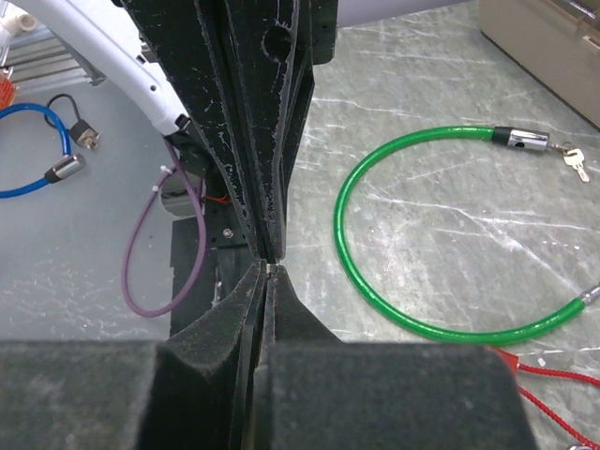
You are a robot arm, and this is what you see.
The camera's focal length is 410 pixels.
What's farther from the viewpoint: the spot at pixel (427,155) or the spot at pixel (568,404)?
In terms of distance to the camera, between the spot at pixel (427,155) and the spot at pixel (568,404) the larger belongs to the spot at pixel (427,155).
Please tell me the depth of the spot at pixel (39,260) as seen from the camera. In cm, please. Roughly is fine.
The range from the camera to the spot at pixel (39,260) is 55 cm.
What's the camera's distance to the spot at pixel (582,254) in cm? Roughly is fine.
The camera sees the spot at pixel (582,254) at a depth of 43 cm.
